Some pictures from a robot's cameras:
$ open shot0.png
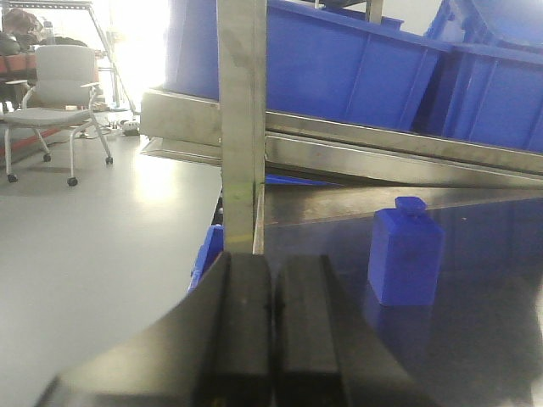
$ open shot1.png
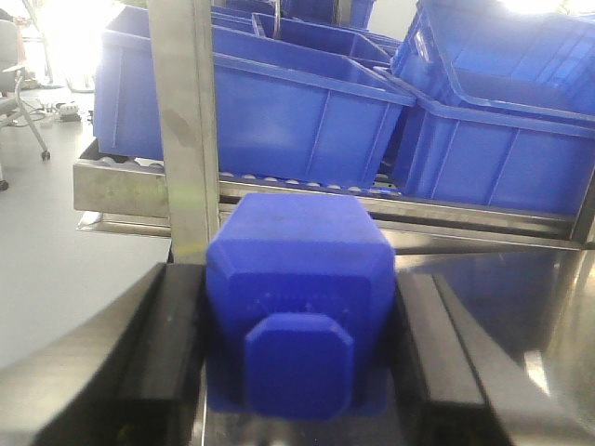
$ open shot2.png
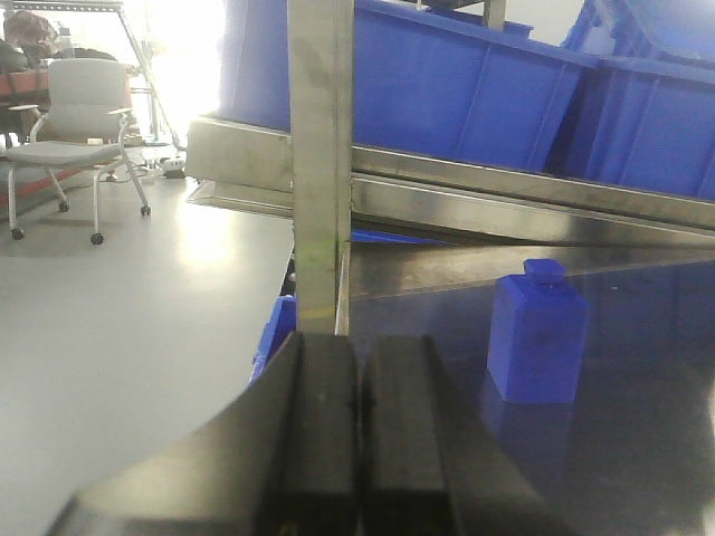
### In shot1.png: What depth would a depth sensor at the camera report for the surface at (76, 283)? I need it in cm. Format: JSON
{"result_cm": 178.5}

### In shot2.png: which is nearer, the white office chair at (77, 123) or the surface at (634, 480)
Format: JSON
{"result": "surface at (634, 480)"}

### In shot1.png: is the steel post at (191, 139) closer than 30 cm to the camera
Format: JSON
{"result": false}

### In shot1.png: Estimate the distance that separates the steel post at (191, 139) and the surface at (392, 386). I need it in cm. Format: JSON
{"result_cm": 49.2}

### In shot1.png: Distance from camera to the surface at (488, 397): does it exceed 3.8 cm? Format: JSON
{"result": true}

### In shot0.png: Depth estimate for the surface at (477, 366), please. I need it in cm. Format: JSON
{"result_cm": 28.9}

